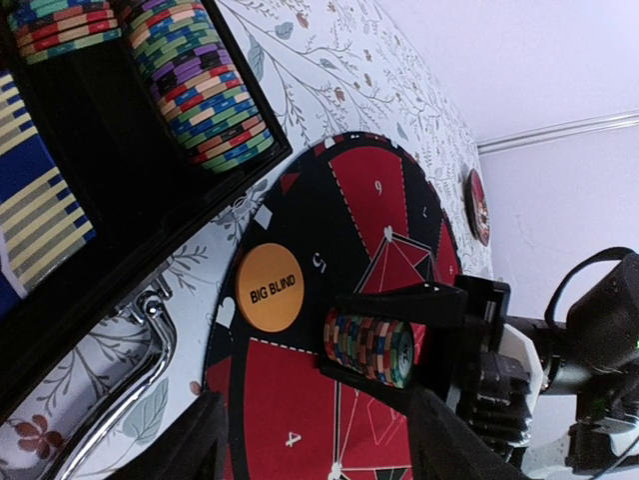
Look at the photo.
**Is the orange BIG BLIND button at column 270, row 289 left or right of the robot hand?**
left

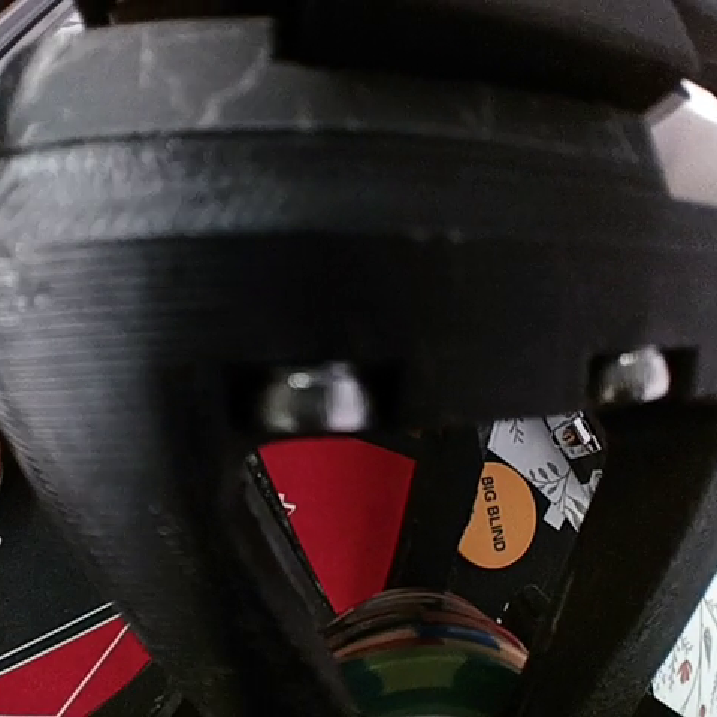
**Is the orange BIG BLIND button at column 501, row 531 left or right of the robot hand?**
right

